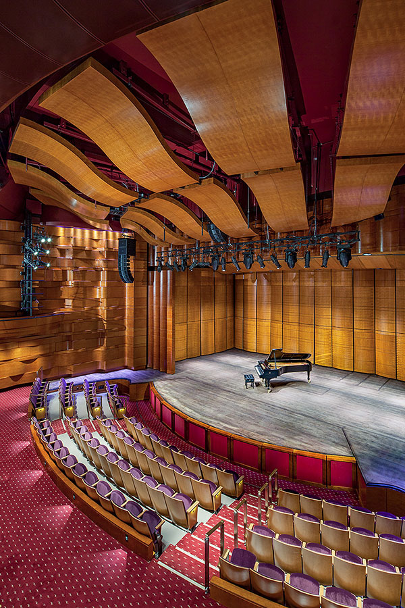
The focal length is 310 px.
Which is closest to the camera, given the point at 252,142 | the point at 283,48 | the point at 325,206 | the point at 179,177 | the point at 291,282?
the point at 283,48

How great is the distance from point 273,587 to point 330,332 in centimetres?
811

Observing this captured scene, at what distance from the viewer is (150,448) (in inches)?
202

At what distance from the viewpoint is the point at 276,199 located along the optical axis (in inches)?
219

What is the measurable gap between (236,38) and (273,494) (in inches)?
207

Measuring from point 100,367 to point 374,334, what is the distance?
8068mm

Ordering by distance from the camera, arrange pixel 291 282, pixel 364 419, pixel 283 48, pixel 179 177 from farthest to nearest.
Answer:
pixel 291 282
pixel 364 419
pixel 179 177
pixel 283 48

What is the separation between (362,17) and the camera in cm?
218

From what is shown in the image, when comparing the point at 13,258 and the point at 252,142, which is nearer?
the point at 252,142

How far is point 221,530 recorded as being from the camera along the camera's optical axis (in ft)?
8.86

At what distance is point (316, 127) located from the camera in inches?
178

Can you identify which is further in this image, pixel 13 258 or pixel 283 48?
pixel 13 258

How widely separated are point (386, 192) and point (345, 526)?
4.75 meters

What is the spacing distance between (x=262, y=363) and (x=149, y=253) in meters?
4.91

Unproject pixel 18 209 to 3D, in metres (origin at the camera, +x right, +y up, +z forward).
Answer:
(-4.64, 2.38, 7.83)

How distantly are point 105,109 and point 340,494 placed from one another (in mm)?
5946

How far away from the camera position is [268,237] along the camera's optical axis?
26.1 ft

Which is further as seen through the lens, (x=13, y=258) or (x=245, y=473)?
(x=13, y=258)

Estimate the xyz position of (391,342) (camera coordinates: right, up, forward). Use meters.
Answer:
(4.97, -1.00, 8.17)

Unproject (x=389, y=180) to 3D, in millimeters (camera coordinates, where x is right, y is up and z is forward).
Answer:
(2750, 1819, 4555)

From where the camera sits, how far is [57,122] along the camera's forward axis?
450cm

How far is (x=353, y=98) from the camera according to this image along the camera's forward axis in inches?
115

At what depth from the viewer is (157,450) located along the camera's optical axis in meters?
4.92
